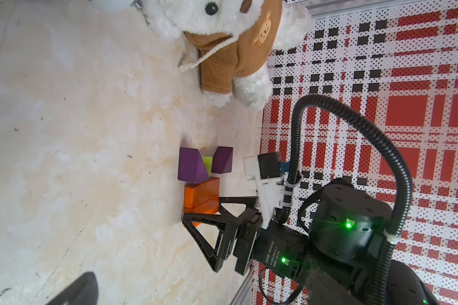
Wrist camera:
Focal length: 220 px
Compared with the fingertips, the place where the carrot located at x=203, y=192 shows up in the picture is higher.
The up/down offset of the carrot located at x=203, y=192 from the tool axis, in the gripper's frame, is 3.8 inches down.
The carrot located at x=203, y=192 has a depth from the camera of 12.8 inches.
